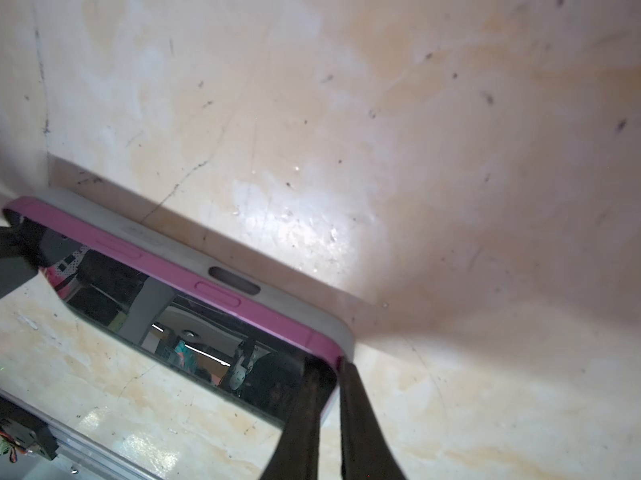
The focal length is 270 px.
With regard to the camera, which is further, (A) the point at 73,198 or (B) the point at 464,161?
(A) the point at 73,198

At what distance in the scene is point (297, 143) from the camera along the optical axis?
7.8cm

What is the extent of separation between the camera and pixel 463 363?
94mm

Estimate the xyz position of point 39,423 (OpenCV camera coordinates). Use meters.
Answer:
(-0.299, 0.183, 0.302)

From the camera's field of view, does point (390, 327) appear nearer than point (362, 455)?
No

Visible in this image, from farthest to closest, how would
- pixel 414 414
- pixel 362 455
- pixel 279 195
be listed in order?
1. pixel 414 414
2. pixel 279 195
3. pixel 362 455

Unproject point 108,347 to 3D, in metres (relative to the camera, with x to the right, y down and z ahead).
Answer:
(-0.135, 0.064, 0.178)

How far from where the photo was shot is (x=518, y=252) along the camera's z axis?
0.236 ft

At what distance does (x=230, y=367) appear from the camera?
0.115 meters

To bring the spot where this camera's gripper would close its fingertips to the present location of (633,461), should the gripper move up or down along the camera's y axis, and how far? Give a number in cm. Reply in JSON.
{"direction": "down", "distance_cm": 2.3}

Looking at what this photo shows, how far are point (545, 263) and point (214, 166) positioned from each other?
0.335ft

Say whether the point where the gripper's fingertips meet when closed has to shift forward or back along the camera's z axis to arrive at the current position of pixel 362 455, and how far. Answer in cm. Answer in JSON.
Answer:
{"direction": "back", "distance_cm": 3.6}

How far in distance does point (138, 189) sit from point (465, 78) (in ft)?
0.375

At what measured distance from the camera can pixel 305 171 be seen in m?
0.081

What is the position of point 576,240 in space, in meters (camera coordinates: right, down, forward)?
(0.065, 0.000, 0.066)

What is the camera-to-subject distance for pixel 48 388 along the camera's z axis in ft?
0.830

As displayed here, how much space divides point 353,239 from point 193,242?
0.066m

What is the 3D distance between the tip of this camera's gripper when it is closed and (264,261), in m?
0.048

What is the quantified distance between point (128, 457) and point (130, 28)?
341 millimetres

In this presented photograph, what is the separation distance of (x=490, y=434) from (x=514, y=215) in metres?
0.088

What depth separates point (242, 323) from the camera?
97 mm

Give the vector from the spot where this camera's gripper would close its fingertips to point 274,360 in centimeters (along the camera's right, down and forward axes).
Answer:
(-1.9, -0.6, 0.7)

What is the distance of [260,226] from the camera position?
0.313 feet

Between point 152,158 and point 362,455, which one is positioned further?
point 152,158

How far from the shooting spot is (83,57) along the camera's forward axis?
88mm

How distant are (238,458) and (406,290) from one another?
0.182 metres

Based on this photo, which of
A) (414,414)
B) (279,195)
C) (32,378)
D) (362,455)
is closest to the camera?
(362,455)
